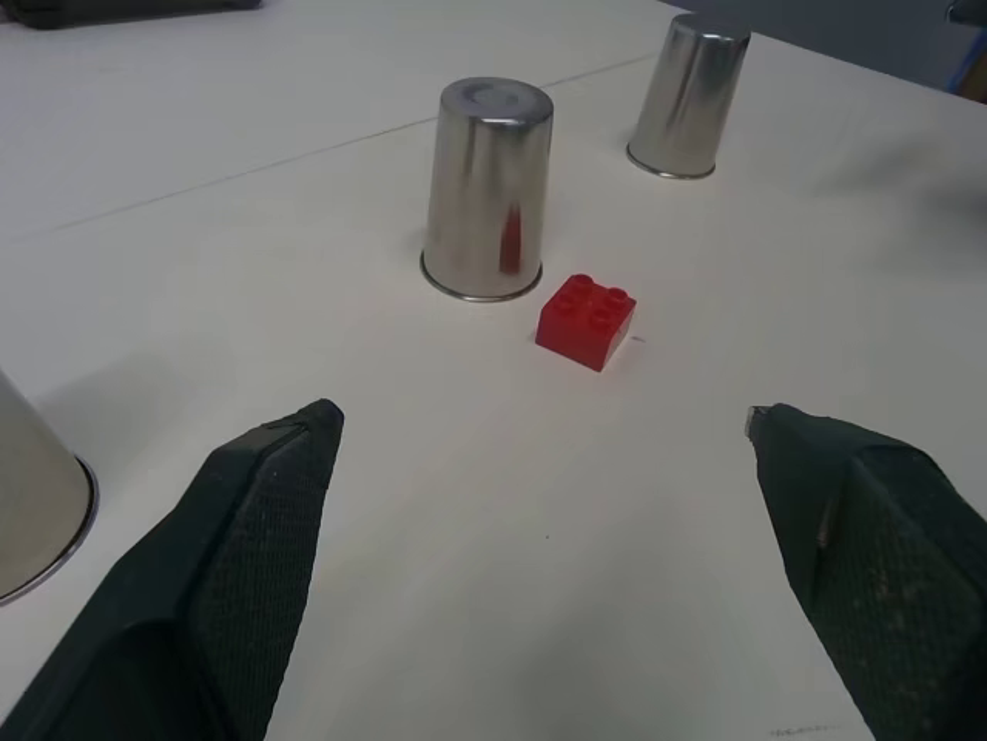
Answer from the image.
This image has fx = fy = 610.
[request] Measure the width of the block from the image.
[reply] approx. 3.4 cm
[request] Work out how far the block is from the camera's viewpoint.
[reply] approx. 24.4 cm
